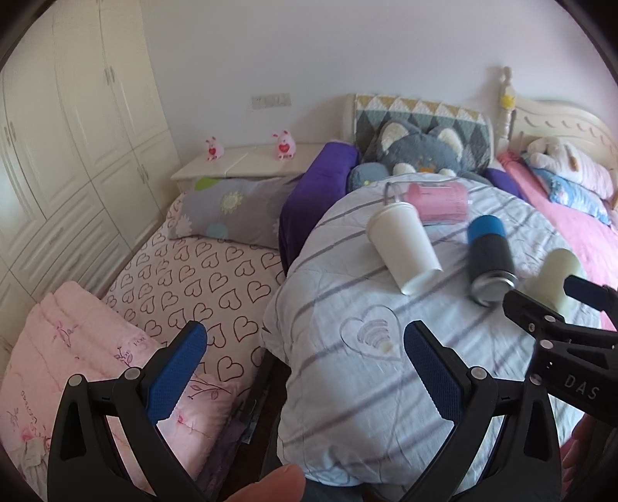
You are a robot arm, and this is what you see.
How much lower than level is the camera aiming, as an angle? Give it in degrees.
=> 44°.
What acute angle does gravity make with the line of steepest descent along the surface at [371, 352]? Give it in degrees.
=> 90°.
